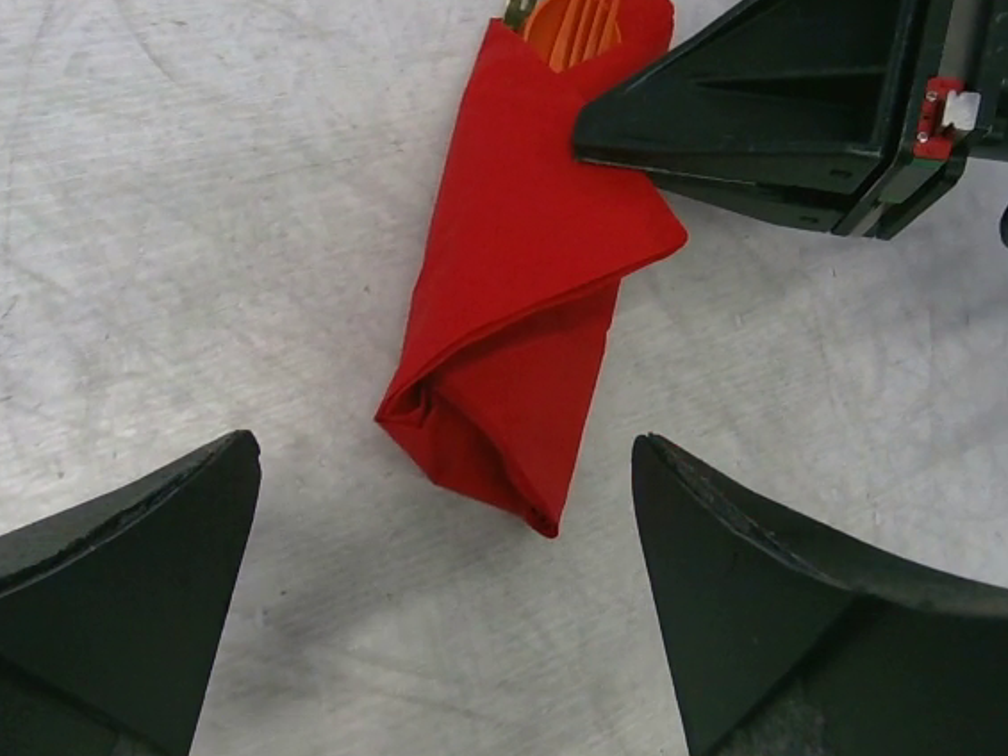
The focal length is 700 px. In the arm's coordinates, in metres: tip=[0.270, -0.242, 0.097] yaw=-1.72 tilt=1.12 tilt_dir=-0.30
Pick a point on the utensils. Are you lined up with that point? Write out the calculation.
Utensils: at (570, 2)
Spot straight below the gripper: (383, 470)
Error right in the image ≈ 0.059 m
Error up in the image ≈ 0.171 m
Image right, in the arm's axes = (cos(yaw), sin(yaw)) = (cos(-1.72), sin(-1.72)) = (-0.149, -0.989)
Image up, in the arm's axes = (-sin(yaw), cos(yaw)) = (0.989, -0.149)
Move = error right × image right + error up × image up = 0.059 × (-0.149, -0.989) + 0.171 × (0.989, -0.149) = (0.160, -0.084) m
Target = tip + move = (0.270, -0.242) + (0.160, -0.084) = (0.430, -0.326) m
Distance to move = √(0.160² + (-0.084)²) = 0.181 m
Lined up (within 0.02 m)? 0.181 ≥ 0.02, so no
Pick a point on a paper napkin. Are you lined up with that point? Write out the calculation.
Paper napkin: at (520, 307)
Spot straight below the gripper: (383, 470)
Error right in the image ≈ 0.023 m
Error up in the image ≈ 0.038 m
Image right, in the arm's axes = (cos(yaw), sin(yaw)) = (cos(-1.72), sin(-1.72)) = (-0.149, -0.989)
Image up, in the arm's axes = (-sin(yaw), cos(yaw)) = (0.989, -0.149)
Move = error right × image right + error up × image up = 0.023 × (-0.149, -0.989) + 0.038 × (0.989, -0.149) = (0.034, -0.028) m
Target = tip + move = (0.270, -0.242) + (0.034, -0.028) = (0.304, -0.270) m
Distance to move = √(0.034² + (-0.028)²) = 0.044 m
Lined up (within 0.02 m)? 0.044 ≥ 0.02, so no
